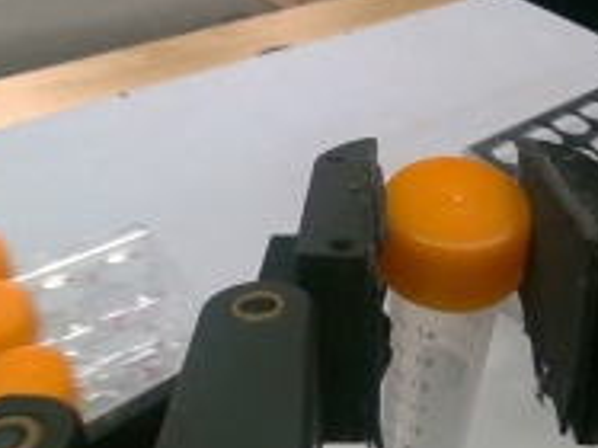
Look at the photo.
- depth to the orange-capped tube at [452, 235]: 10 cm
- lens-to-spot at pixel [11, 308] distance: 18 cm
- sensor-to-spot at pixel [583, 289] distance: 8 cm
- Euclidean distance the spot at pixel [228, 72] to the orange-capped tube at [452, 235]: 45 cm
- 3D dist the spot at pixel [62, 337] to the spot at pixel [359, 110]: 30 cm
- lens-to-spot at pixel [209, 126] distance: 46 cm
